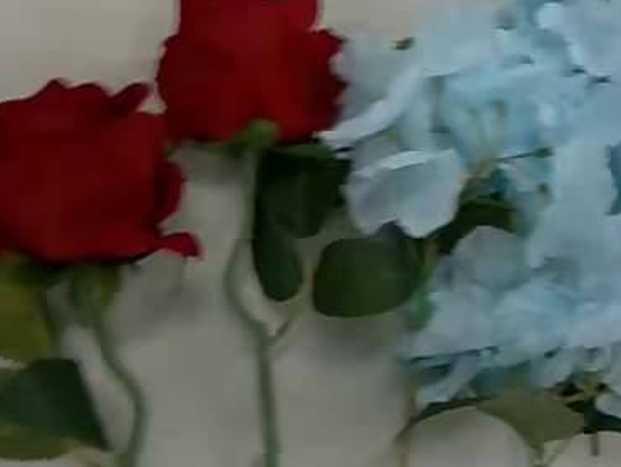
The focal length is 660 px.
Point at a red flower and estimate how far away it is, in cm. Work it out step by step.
Pixel: (222, 64)
Endpoints: (160, 63), (329, 63)
Apparent size = 329 - 160 = 169 px
Real size ~ 7.1 cm
Distance from the camera = focal length * real size / apparent size = 660 * 7.1 / 169 = 27.7 cm
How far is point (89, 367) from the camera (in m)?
0.268
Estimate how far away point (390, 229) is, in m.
0.279
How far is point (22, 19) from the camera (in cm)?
28.4
